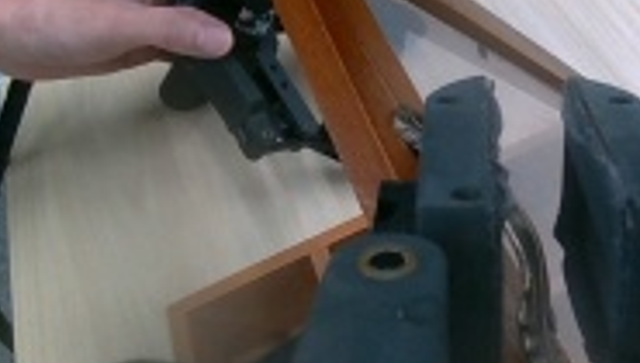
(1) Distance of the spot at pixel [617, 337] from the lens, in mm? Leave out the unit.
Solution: 80
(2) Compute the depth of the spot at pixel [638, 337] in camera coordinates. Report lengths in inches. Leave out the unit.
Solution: 3.1
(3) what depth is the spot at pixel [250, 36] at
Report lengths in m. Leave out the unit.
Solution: 0.367
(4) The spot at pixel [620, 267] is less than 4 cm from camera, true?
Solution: No
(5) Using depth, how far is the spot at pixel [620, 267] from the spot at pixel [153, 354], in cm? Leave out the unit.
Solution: 32.9
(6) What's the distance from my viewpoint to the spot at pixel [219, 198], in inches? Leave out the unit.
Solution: 16.5
